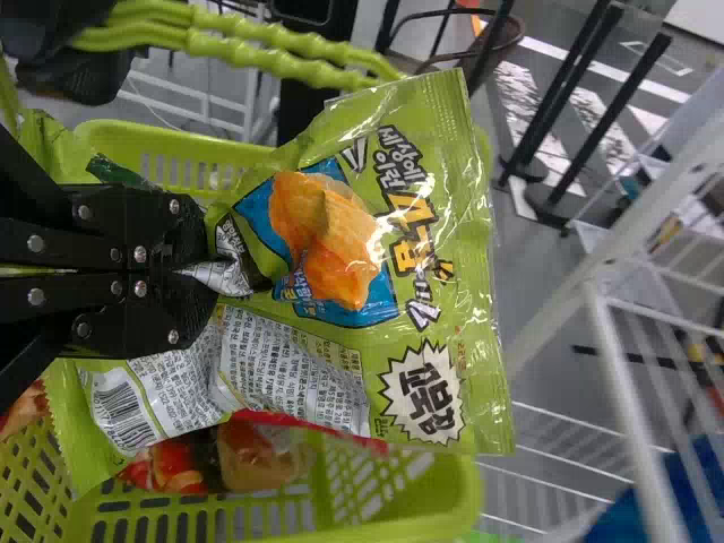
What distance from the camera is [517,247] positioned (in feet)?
6.815

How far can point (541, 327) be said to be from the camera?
348 mm

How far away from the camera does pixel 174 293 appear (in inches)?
5.46

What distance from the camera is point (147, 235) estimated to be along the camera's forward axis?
125 mm

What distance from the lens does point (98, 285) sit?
0.108 meters

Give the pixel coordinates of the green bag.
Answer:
(338, 272)

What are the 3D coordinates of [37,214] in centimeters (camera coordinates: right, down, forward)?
(-7.6, -1.3, 10.2)

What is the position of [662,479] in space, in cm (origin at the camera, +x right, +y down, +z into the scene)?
(14.1, 10.1, 21.1)

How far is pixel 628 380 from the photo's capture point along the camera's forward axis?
0.836 ft

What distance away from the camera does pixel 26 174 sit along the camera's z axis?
0.316 feet

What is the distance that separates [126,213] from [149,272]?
1.8 cm

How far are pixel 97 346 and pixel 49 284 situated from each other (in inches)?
0.94

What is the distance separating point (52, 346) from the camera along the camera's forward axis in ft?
0.347
